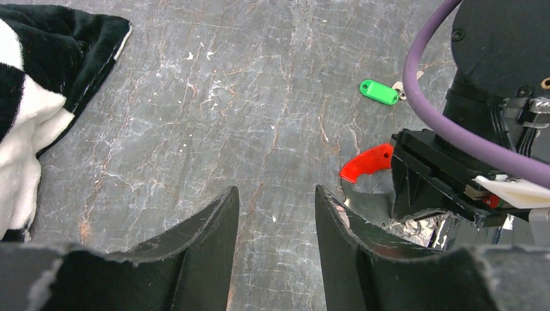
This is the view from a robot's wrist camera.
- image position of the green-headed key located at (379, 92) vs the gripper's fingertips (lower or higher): Higher.
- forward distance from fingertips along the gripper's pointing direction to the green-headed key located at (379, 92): 0.194 metres.
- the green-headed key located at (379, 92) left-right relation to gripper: Right.
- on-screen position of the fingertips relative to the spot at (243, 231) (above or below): Above.
